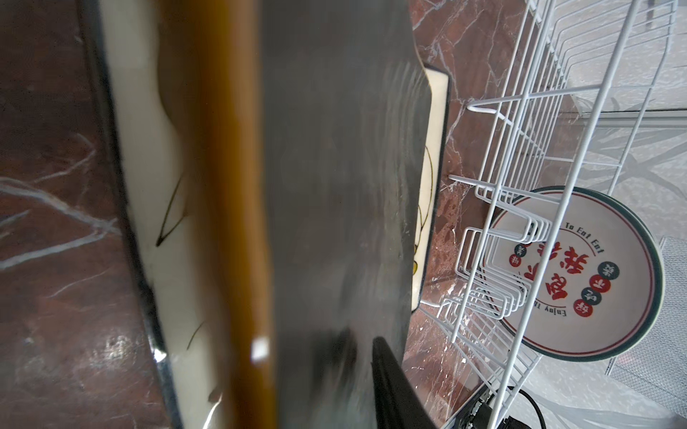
Question: Tell me if the end plate at 580,275 is beyond 21 inches from the camera. True or false?
Answer: False

Question: What is the depth value of pixel 574,131? Use a full sentence.
Answer: Measured from the camera, pixel 574,131 is 24.0 inches away.

Question: dist the end plate at 580,275 to pixel 138,170? Use a full sentence.
Answer: The end plate at 580,275 and pixel 138,170 are 16.6 inches apart.

Question: How far is pixel 513,58 to pixel 574,131? Use a full sentence.
Answer: Between pixel 513,58 and pixel 574,131, the distance is 18.7 inches.

